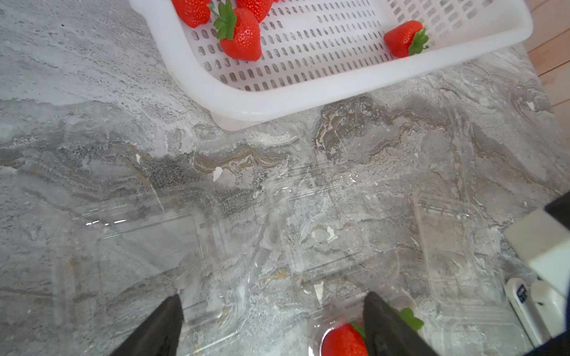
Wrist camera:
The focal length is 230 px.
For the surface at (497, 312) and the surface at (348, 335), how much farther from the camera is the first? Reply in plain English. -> The surface at (497, 312) is farther by 95 millimeters.
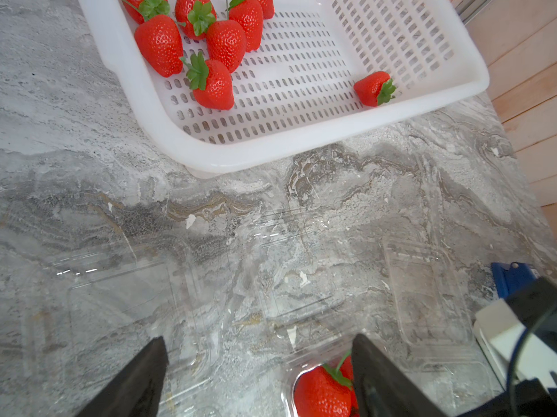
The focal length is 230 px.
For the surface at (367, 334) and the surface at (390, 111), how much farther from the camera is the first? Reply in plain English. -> The surface at (367, 334) is farther by 48 millimeters.
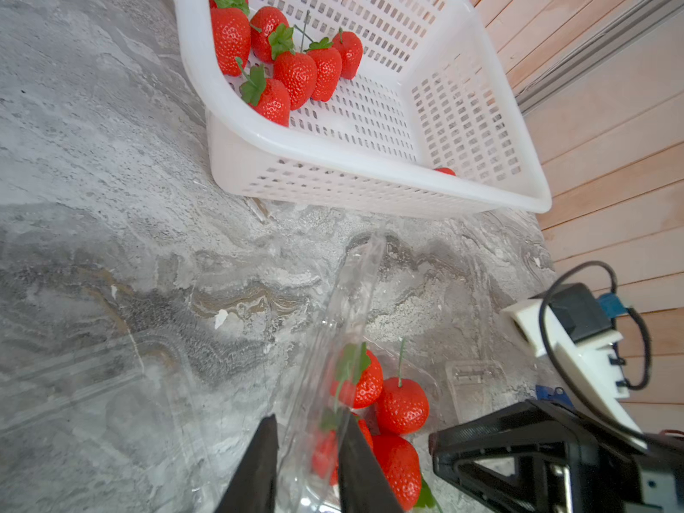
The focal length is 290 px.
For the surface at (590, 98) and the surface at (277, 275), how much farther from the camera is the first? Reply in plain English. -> The surface at (590, 98) is farther by 401 millimeters.
